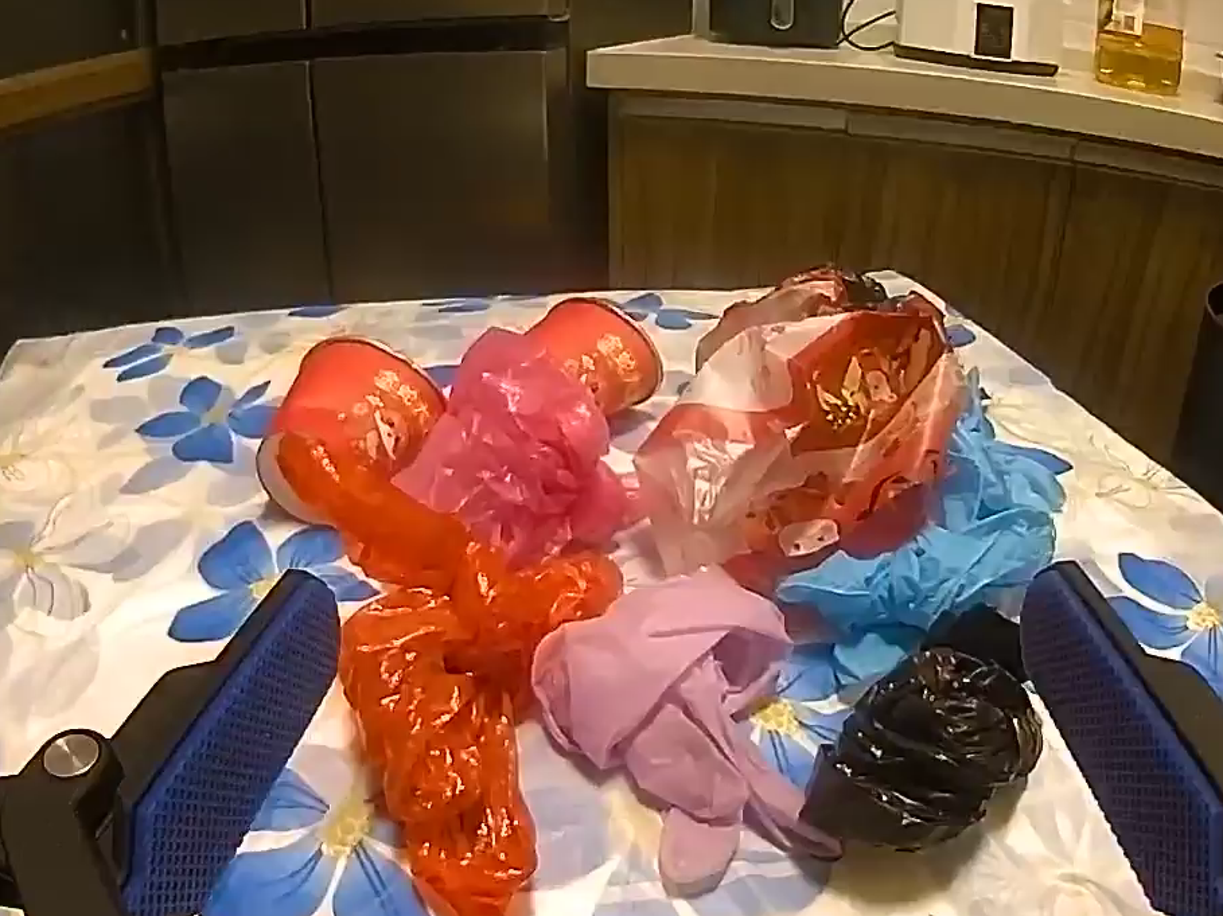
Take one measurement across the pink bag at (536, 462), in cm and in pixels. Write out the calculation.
True size ≈ 9.2 cm
Edges: (447, 399), (627, 526)
Size in pixels = √((627 - 447)² + (526 - 399)²) = 220 px
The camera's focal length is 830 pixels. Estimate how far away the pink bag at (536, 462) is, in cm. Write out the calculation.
Distance from the camera = focal length · true size / size in pixels = 830 · 9.2 / 220 = 34.7 cm
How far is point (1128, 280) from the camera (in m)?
0.979
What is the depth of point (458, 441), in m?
0.315
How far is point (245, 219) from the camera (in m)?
1.145
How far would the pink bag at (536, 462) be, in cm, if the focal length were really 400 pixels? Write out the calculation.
Distance from the camera = focal length · true size / size in pixels = 400 · 9.2 / 220 = 16.7 cm
